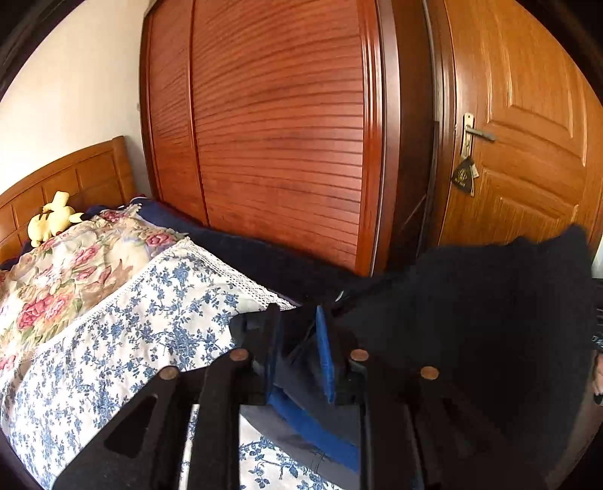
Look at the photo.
Can you tell me whether the spot at (x=276, y=121) or the spot at (x=166, y=137) is closer to the camera? -> The spot at (x=276, y=121).
Which one is closer up, the spot at (x=254, y=303) or the spot at (x=201, y=144)? -> The spot at (x=254, y=303).
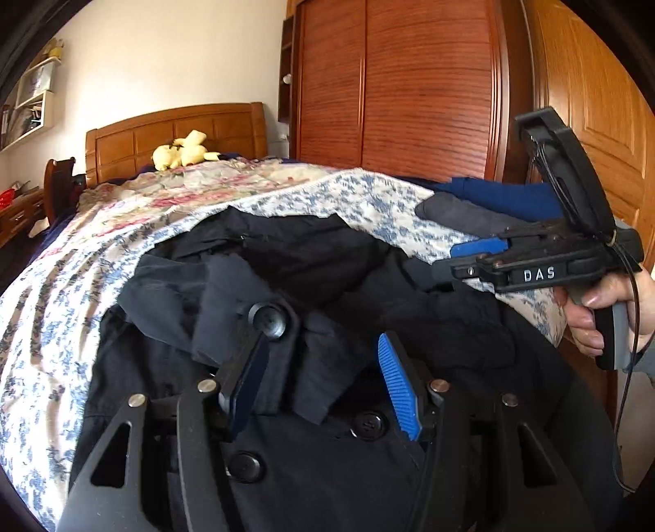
Can you tell me whether the spot at (x=333, y=200) or the spot at (x=350, y=432) is closer to the camera? -> The spot at (x=350, y=432).
Which one is closer up, the spot at (x=260, y=426) or the spot at (x=379, y=226)? -> The spot at (x=260, y=426).
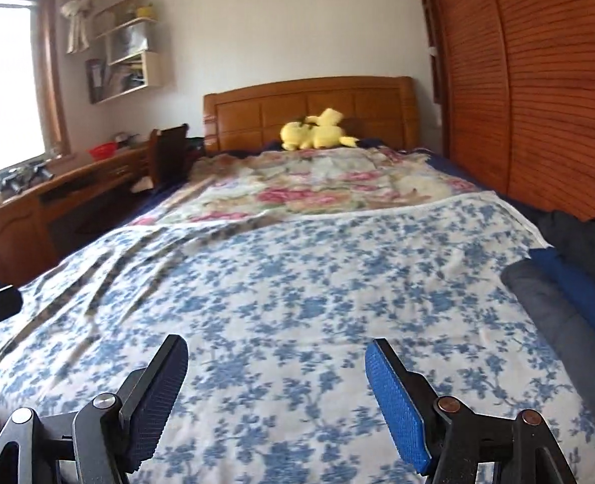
Can you tell me whether the spot at (x=61, y=272) or the spot at (x=402, y=101) is closer to the camera? -> The spot at (x=61, y=272).
Which one is closer up, the spot at (x=369, y=483) or the spot at (x=243, y=233)? -> The spot at (x=369, y=483).
